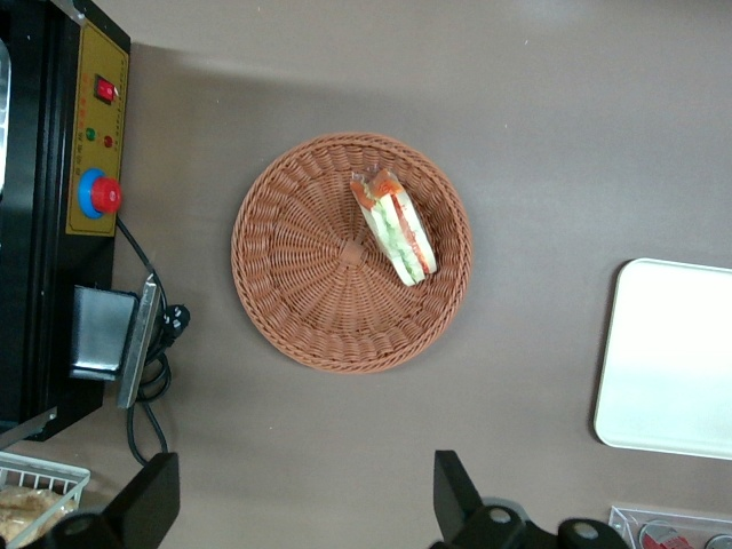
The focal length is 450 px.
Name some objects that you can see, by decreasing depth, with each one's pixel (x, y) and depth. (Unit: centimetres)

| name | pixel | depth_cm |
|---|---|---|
| clear plastic container | [698, 530] | 62.8 |
| white rectangular tray | [666, 383] | 61.2 |
| white plastic basket | [69, 482] | 58.5 |
| round wicker basket | [309, 272] | 57.6 |
| wrapped sandwich | [388, 209] | 46.8 |

